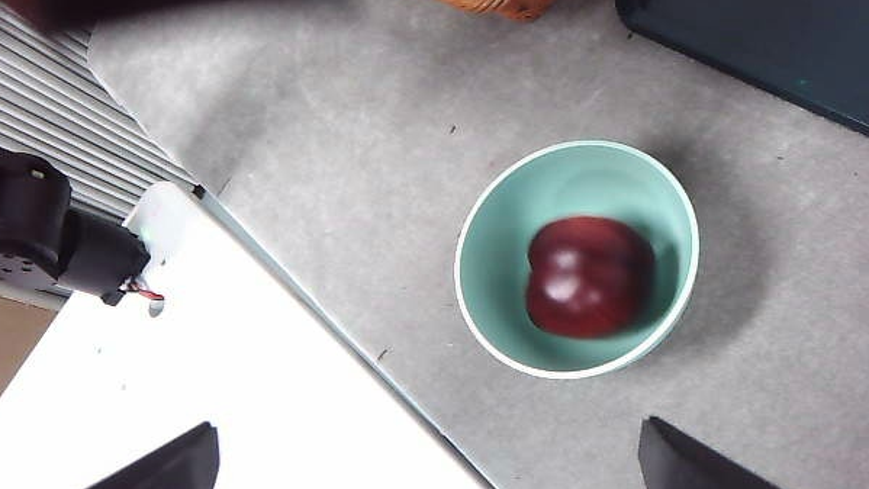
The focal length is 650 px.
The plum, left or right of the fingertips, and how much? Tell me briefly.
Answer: 2.9 inches right.
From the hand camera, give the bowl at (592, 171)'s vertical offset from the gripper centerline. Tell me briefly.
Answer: A correction of 0.1 inches up.
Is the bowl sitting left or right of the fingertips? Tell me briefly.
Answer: Right.
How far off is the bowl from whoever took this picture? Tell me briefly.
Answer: Around 13.5 inches.
